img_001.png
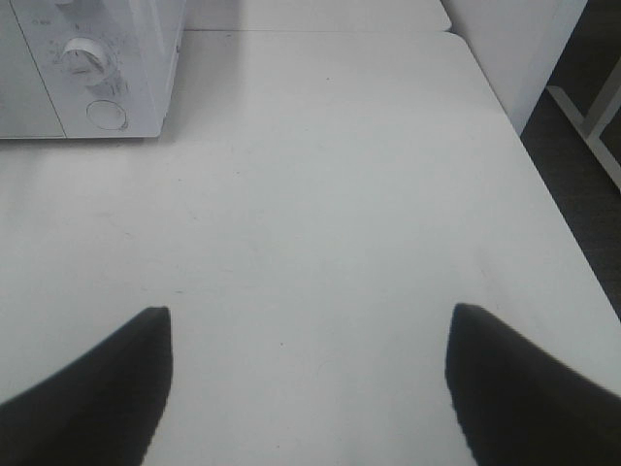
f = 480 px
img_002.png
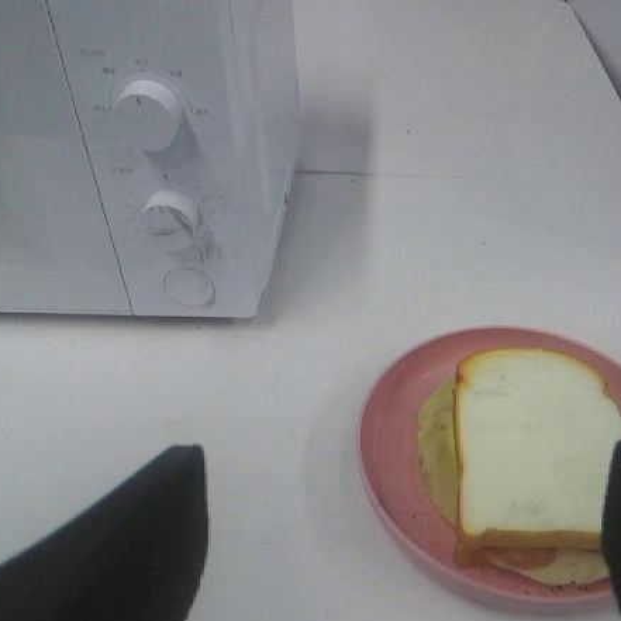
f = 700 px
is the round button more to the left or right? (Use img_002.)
Left
